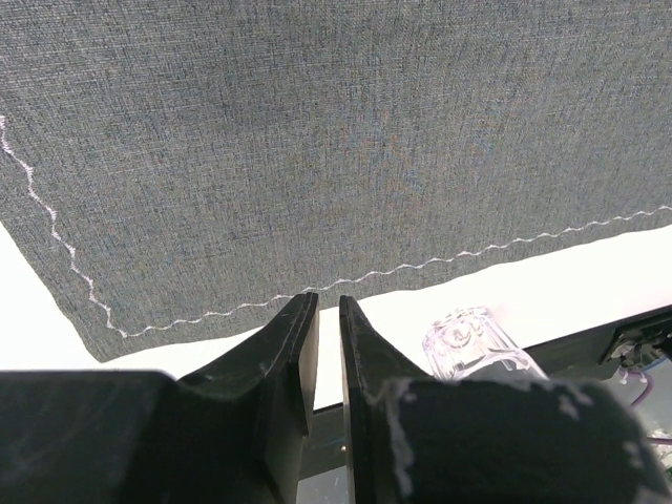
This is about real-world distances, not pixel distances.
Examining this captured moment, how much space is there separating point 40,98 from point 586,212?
0.337 meters

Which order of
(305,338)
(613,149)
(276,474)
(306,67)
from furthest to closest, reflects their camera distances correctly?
(613,149) > (306,67) > (305,338) > (276,474)

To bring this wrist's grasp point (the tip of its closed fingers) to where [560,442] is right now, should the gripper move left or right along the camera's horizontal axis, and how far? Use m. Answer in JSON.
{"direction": "right", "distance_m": 0.021}

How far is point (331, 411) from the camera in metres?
0.392

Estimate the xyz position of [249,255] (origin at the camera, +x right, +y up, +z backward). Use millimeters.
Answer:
(-54, 0, -244)

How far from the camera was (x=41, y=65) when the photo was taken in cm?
15.7

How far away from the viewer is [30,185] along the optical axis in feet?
0.604

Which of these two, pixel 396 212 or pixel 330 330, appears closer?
pixel 396 212

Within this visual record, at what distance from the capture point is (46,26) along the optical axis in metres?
0.150

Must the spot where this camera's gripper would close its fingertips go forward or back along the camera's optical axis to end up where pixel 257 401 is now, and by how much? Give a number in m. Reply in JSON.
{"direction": "back", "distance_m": 0.092}

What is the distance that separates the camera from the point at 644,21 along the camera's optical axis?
0.214m

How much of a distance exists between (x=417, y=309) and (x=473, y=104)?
0.161 metres

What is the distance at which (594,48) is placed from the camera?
0.710 ft

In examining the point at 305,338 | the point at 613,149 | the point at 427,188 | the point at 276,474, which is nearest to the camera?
the point at 276,474

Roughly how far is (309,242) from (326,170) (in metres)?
0.048

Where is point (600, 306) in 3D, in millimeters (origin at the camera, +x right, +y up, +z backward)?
(259, -50, -407)

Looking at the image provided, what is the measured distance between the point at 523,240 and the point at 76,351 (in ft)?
1.033

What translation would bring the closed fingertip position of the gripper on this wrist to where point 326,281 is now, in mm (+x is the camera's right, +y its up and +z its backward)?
(-5, -1, -127)

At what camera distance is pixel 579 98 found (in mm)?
235

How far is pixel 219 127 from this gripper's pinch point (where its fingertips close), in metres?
0.101

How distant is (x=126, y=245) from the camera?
0.716ft

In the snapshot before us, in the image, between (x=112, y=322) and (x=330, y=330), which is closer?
(x=112, y=322)

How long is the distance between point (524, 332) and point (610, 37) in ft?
0.874

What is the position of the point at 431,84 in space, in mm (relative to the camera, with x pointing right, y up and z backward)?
(45, 86, -206)

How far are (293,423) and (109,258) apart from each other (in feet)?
0.569

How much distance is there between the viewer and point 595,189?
29.1cm

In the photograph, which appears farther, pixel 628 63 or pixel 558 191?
pixel 558 191
